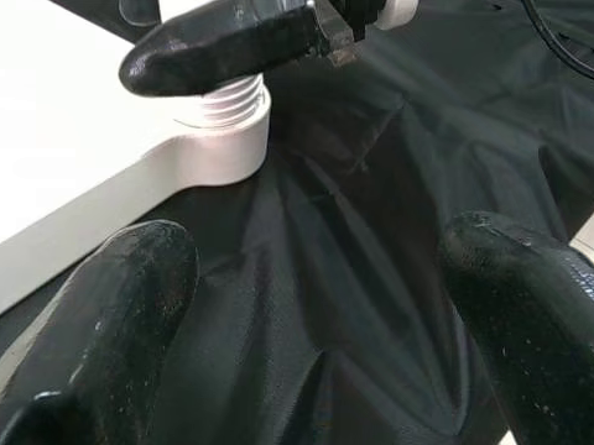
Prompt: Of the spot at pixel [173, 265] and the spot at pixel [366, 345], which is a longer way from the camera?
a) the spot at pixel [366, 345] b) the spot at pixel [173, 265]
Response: a

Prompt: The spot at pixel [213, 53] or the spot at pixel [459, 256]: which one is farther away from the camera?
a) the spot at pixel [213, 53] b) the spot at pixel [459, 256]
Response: a

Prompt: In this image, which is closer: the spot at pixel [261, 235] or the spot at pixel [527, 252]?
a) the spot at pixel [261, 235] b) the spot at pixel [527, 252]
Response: b

